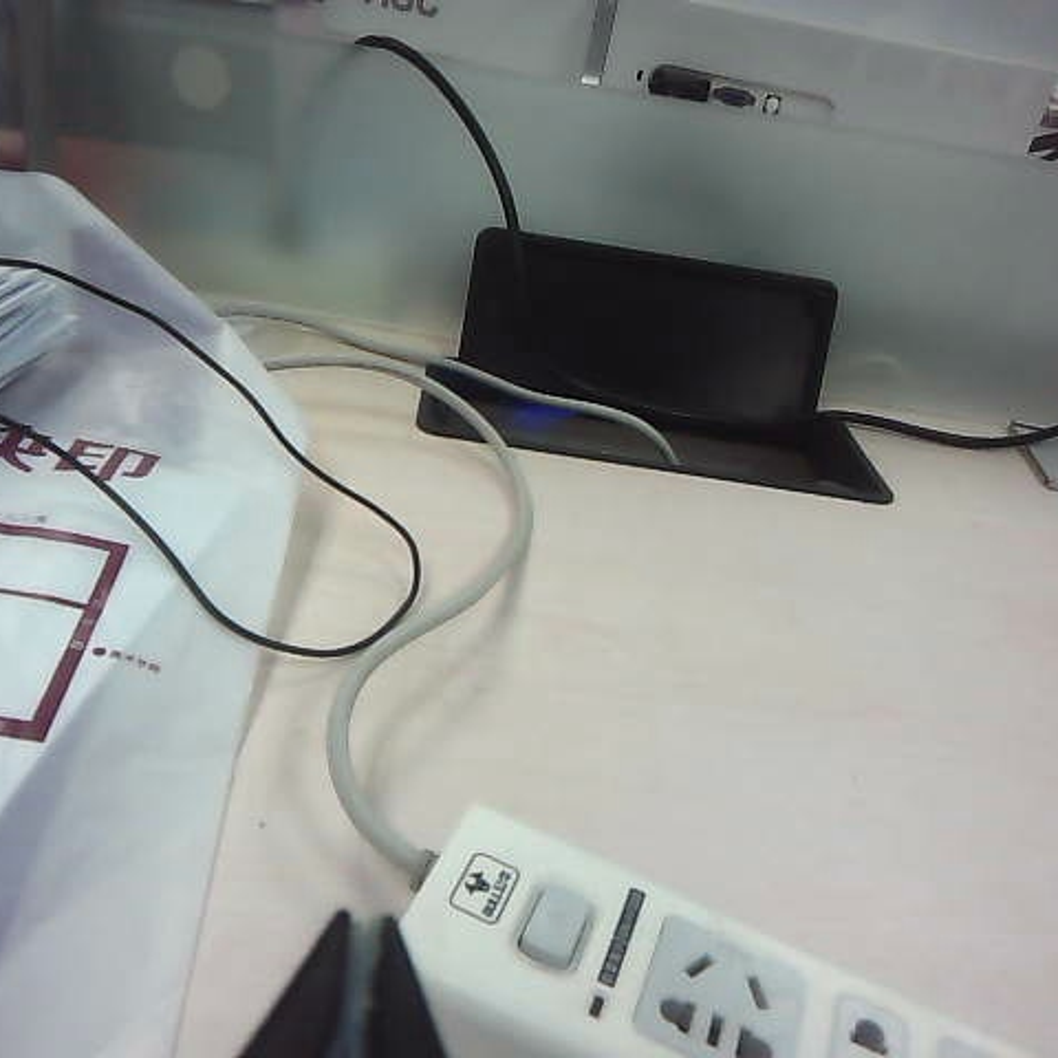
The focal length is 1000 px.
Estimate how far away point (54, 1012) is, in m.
0.230
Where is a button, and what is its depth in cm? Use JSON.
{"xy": [554, 935], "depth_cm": 23.2}
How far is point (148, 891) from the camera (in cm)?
26.2
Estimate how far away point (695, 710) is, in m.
0.367
